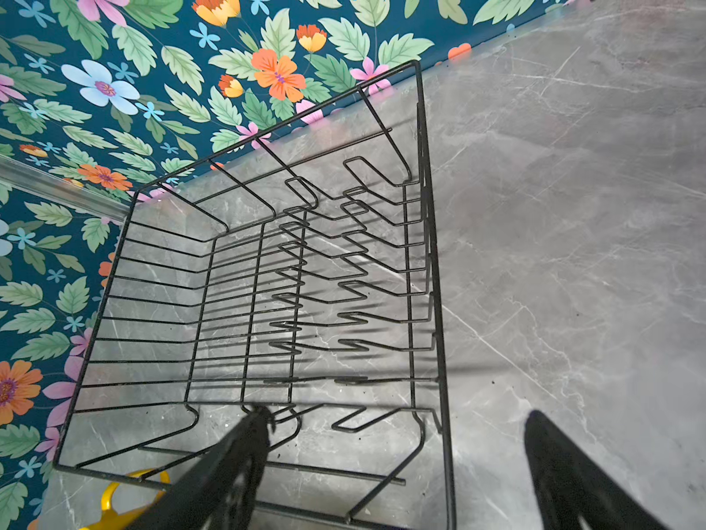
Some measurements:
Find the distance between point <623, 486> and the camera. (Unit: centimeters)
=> ~19.3 cm
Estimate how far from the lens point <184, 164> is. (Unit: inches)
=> ~25.9 in
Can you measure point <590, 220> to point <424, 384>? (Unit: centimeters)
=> ~21.3 cm
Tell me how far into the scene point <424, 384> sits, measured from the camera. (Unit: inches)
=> ~11.4 in
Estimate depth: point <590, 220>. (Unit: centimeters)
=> ~24.3 cm
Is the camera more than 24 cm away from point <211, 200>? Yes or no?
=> yes
